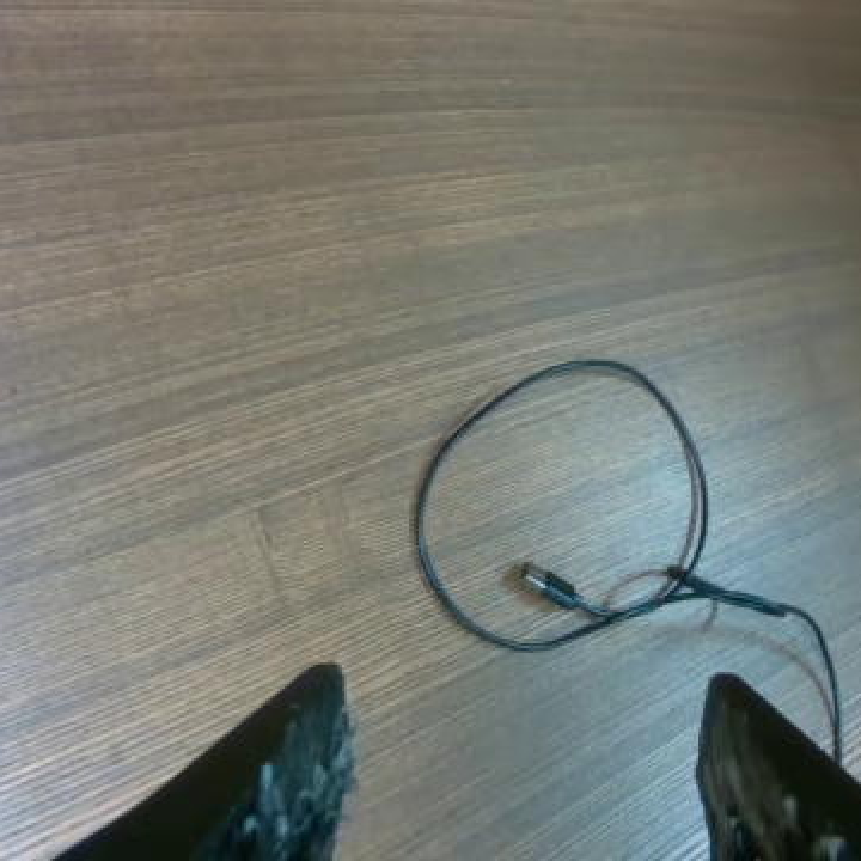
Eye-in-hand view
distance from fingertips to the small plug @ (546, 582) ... 29 cm
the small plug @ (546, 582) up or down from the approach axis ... down
